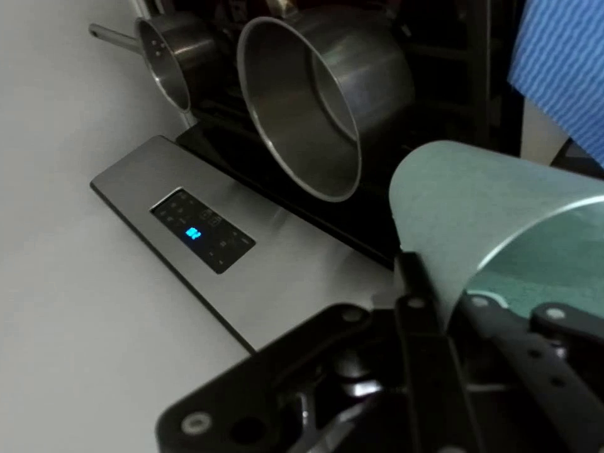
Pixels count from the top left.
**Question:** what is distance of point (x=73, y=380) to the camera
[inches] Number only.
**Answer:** 28.2

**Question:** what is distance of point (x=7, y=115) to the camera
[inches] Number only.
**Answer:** 35.2

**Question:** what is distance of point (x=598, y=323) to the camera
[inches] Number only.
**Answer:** 4.3

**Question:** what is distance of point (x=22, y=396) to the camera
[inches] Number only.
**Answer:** 28.5

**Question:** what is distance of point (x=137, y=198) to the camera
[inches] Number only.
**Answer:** 35.1

